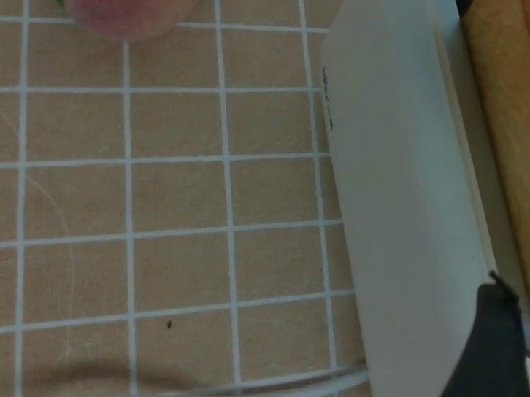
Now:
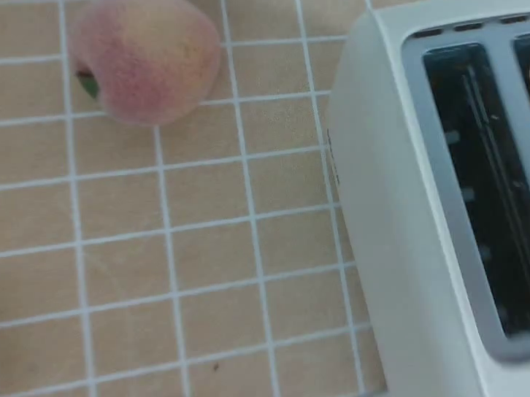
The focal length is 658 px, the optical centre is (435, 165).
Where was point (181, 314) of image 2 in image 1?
[134, 260]
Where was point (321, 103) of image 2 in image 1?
[313, 41]
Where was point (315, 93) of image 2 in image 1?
[306, 30]
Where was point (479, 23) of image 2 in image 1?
out of view
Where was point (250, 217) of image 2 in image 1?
[224, 158]
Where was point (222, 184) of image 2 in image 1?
[195, 118]
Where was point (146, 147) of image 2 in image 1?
[112, 64]
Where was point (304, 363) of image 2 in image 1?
[270, 325]
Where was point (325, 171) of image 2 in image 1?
[312, 118]
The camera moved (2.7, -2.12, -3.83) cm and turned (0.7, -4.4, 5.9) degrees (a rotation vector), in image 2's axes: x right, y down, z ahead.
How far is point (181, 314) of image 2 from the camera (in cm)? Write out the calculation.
Same point in image 1: (134, 260)
Lens distortion: small
With the camera's turn undone = (134, 260) rotated by (-0.7, 4.4, -5.9) degrees = (204, 292)
Parallax in x = 204 - 181 = 23 px
Pixels from centre = 204 - 435 = -231 px
Depth = (focal length × move right - pixels from centre × move ahead) / parallax = (658 × 2.7 - (-231) × (-3.83)) / 23 = (1776.6 - 884.73) / 23 = 891.87 / 23 = 38.8 cm
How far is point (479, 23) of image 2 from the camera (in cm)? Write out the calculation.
Same point in image 1: out of view, so can't triangulate
Estimated depth ≈ 29.1 cm
